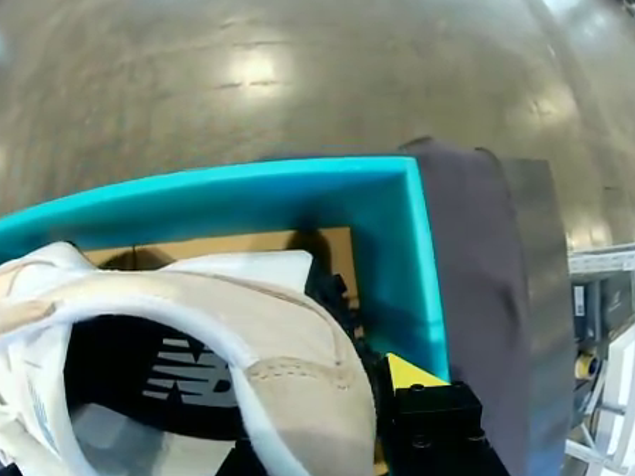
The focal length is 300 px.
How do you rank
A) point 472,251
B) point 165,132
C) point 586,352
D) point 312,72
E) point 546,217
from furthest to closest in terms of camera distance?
point 312,72 > point 165,132 > point 586,352 > point 546,217 > point 472,251

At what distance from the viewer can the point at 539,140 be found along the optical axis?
1.303 metres

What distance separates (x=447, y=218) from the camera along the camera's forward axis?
29.7 centimetres

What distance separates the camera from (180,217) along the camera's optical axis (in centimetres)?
18.3

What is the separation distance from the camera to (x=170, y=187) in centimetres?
13.1

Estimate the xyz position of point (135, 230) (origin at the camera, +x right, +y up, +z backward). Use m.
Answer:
(-0.138, 0.007, -0.195)

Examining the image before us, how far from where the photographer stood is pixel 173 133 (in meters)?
1.058

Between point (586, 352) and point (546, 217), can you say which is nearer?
point (546, 217)

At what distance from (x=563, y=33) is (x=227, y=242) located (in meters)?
3.352

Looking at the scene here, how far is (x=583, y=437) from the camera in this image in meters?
0.655

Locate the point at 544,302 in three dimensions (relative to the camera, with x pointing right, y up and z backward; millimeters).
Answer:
(299, -86, -305)

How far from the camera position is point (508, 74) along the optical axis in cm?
134.5

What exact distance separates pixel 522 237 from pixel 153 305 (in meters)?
0.384

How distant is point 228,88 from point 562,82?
225.0 cm

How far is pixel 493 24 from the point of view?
1414mm

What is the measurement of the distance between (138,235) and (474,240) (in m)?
0.332

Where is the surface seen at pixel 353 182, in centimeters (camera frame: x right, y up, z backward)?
(1.9, 3.0, -15.8)

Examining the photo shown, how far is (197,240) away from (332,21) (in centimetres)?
146.7

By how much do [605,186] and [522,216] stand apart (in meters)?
2.100

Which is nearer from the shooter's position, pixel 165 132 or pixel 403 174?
pixel 403 174

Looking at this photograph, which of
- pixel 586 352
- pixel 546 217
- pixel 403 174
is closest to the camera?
pixel 403 174

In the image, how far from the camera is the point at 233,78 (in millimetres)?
1118

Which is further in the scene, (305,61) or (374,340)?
(305,61)
